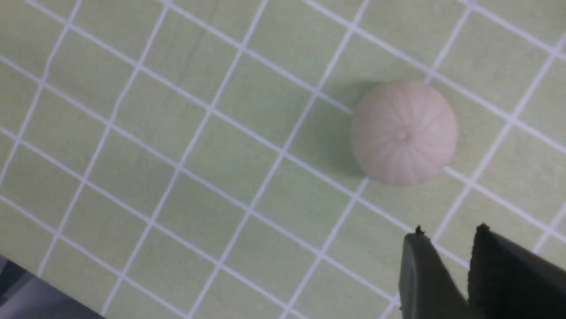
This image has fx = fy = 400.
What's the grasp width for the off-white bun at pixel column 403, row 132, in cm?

5.2

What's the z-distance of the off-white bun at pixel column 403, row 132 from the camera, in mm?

195

